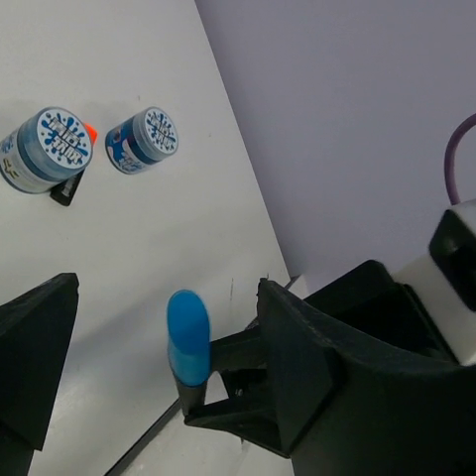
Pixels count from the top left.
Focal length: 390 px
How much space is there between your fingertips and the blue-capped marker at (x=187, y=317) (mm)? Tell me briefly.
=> From the fingertips, the distance to the blue-capped marker at (x=187, y=317) comes to 15mm.
